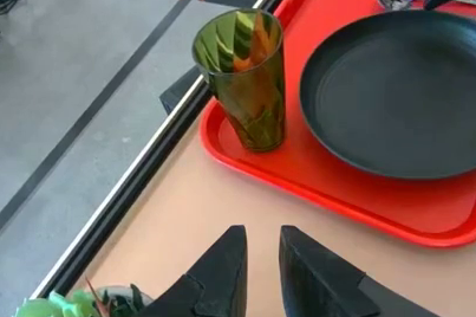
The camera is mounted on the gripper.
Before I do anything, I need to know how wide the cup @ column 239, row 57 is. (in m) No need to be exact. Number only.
0.08
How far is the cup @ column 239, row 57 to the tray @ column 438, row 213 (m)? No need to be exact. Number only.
0.27
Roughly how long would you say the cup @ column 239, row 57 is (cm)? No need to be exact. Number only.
15
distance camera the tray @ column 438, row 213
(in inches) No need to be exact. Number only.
16
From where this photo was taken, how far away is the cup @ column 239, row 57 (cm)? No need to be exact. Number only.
44
